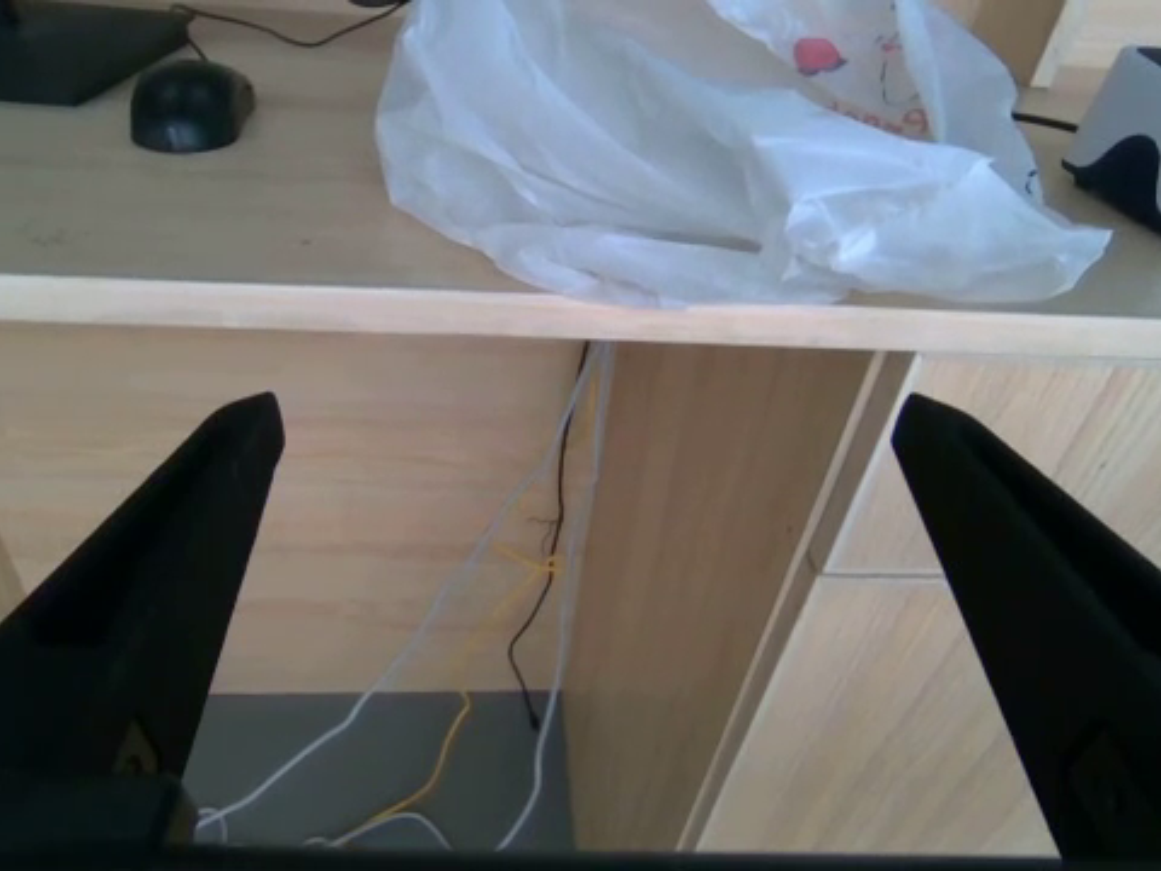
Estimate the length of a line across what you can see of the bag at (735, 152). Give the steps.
True size ≈ 28.3 cm
Edges: (380, 152), (1029, 152)
Apparent size = 1029 − 380 = 649 px
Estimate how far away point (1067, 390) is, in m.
0.34
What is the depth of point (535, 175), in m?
0.31
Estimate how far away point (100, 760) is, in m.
0.07
